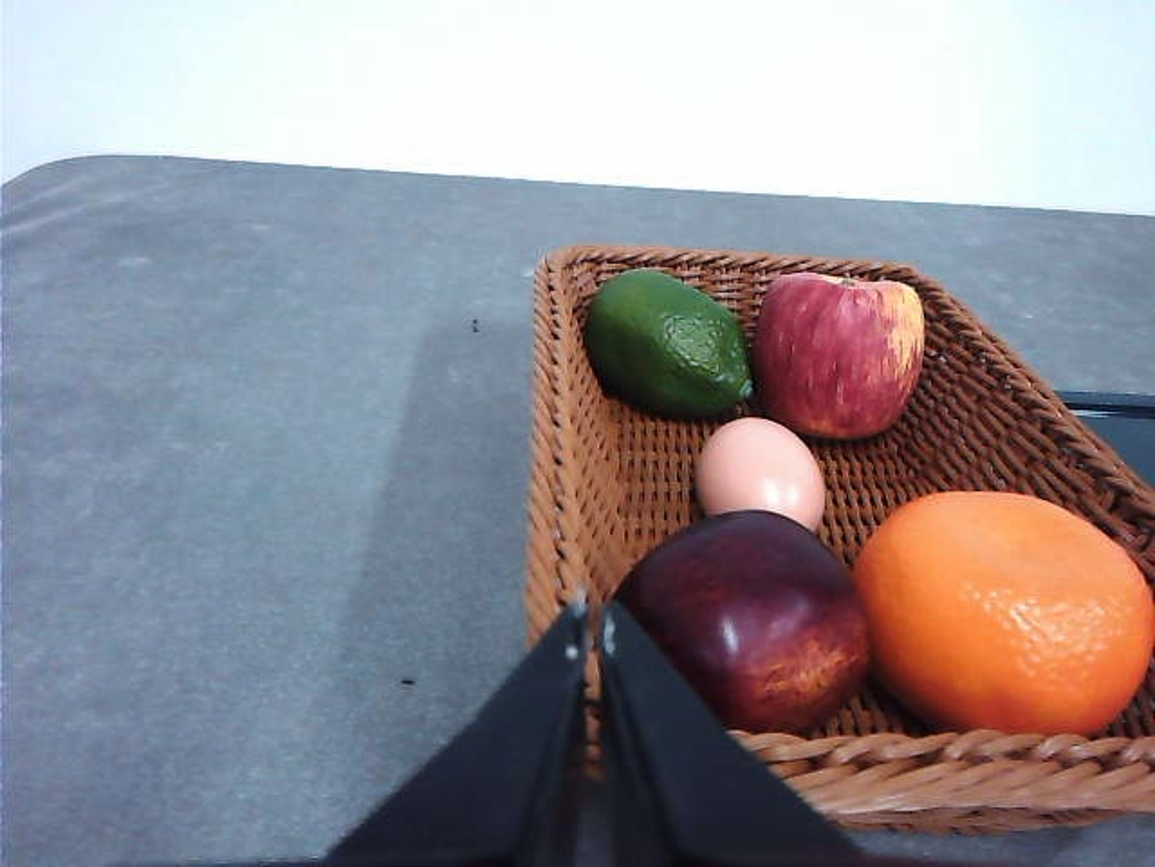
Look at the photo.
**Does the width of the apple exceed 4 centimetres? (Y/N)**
Y

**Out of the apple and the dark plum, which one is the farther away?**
apple

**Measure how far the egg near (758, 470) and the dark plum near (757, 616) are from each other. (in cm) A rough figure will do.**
9

